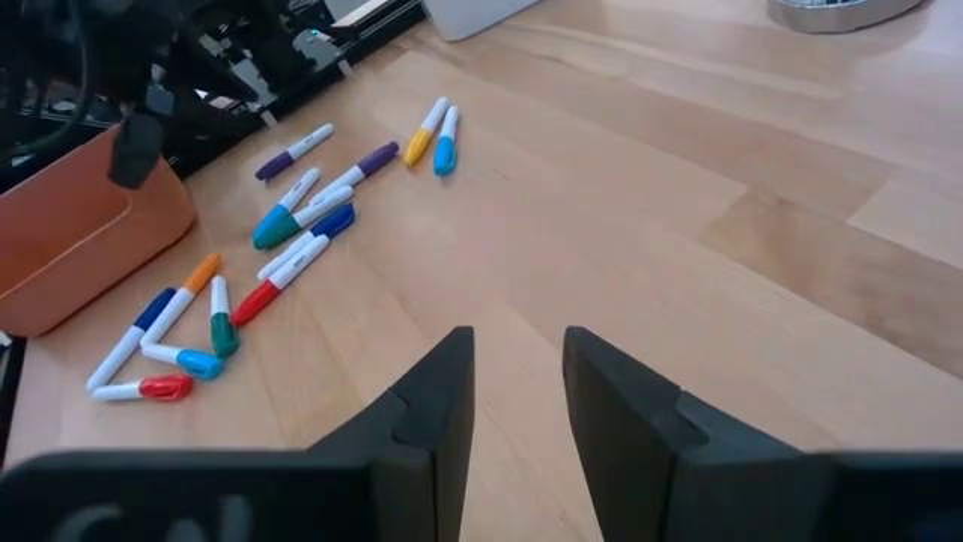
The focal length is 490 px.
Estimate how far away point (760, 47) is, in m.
0.34
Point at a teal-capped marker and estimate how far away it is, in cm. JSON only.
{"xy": [226, 341], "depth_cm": 31.7}
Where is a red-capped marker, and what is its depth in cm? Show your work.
Pixel: (276, 283)
Opposite edges: (234, 324), (322, 236)
Apparent size = sqrt((322 - 234)^2 + (324 - 236)^2) = 124 px
Actual size: about 8.4 cm
Distance = focal length * actual size / apparent size = 490 * 8.4 / 124 = 33.2 cm
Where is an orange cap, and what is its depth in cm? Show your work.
Pixel: (205, 270)
Opposite edges: (189, 289), (218, 254)
Apparent size = sqrt((218 - 189)^2 + (289 - 254)^2) = 45 px
Actual size: about 3.4 cm
Distance = focal length * actual size / apparent size = 490 * 3.4 / 45 = 37.0 cm
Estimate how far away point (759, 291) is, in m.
0.22
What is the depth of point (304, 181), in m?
0.42
